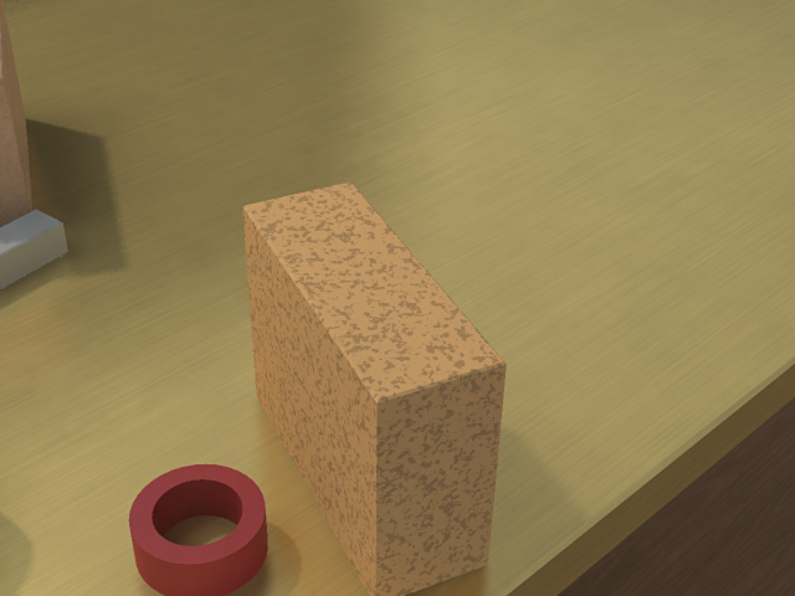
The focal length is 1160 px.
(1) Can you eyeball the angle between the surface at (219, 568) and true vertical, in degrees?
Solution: Roughly 0 deg.
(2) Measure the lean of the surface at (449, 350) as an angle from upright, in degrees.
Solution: Roughly 90 deg.
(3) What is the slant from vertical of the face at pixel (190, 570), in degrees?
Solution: Roughly 1 deg.
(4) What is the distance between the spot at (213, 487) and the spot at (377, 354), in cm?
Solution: Roughly 10.2 cm.
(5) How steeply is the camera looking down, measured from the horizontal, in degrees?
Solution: Roughly 36 deg.
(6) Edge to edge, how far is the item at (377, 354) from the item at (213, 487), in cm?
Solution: Roughly 2.2 cm.
